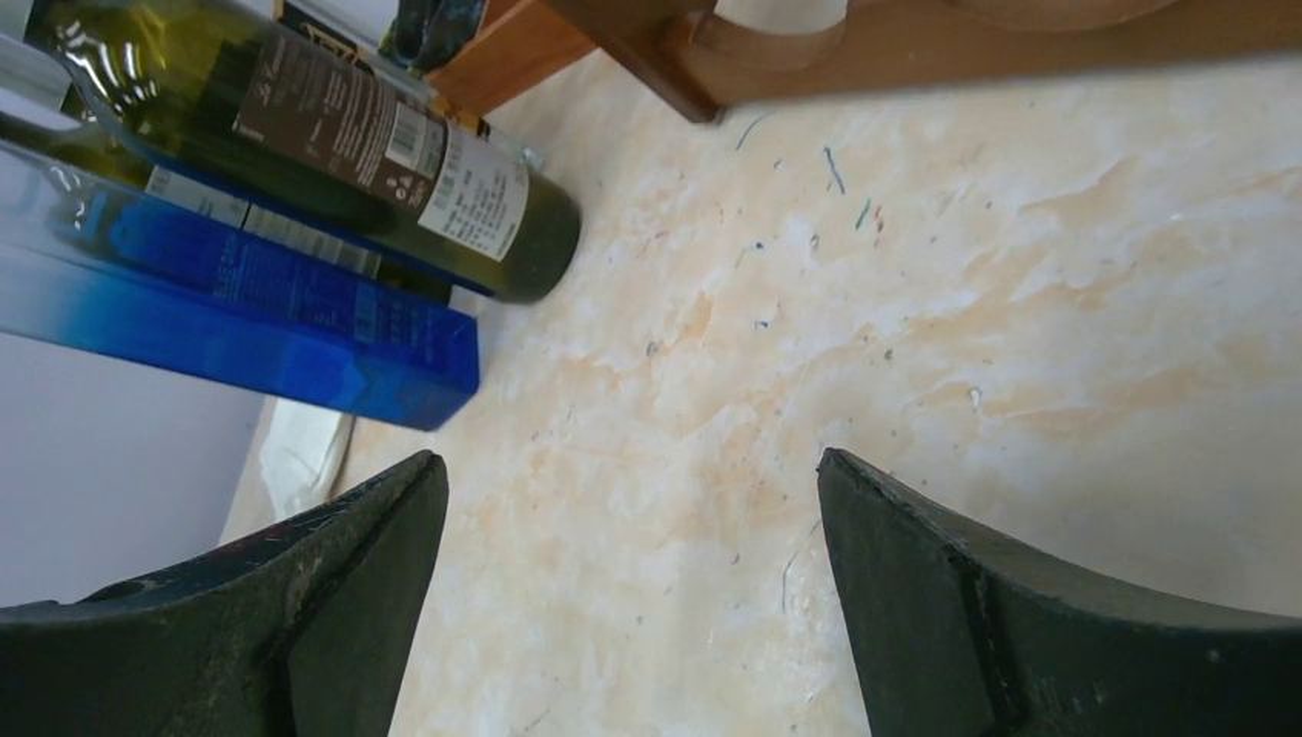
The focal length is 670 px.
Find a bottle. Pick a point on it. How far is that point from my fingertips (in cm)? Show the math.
Where the fingertips would meet: at (633, 464), depth ≈ 14.9 cm
Bottle: at (223, 99), depth ≈ 25.0 cm
Ahead = object depth - fingertip depth = 25.0 - 14.9 = 10.1 cm
Right of the fingertips ≈ -15.9 cm
Down from the fingertips ≈ -12.5 cm
Total distance = √(ahead² + right² + down²) = √(10.1² + (-15.9)² + (-12.5)²) = 22.6 cm
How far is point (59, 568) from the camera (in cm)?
67.4
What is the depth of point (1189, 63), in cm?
16.7
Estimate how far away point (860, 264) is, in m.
0.224
